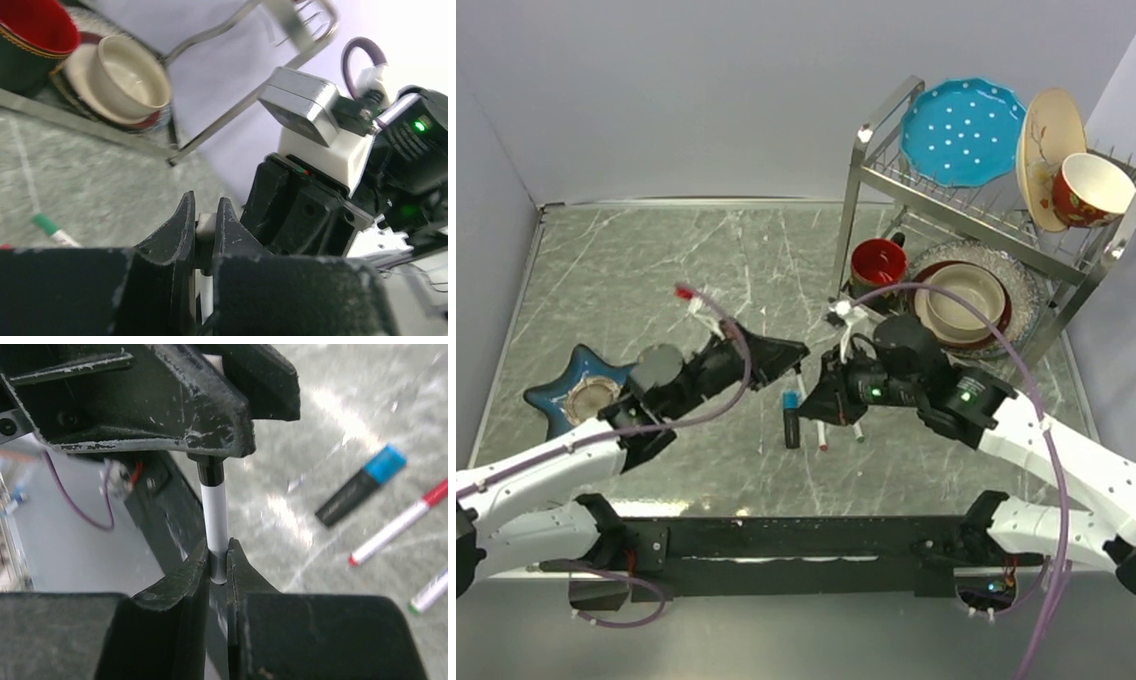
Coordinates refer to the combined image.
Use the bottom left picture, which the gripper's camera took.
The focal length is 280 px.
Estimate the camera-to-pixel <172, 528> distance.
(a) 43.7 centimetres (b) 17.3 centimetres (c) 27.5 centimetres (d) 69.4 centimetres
(a) 43.7 centimetres
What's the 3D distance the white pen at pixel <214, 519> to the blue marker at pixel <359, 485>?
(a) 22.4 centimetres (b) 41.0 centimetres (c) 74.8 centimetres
(a) 22.4 centimetres
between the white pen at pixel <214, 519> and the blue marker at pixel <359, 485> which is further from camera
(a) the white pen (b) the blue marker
(b) the blue marker
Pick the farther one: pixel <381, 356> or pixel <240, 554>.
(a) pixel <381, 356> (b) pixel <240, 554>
(a) pixel <381, 356>
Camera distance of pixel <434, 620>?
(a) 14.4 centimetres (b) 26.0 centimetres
(b) 26.0 centimetres
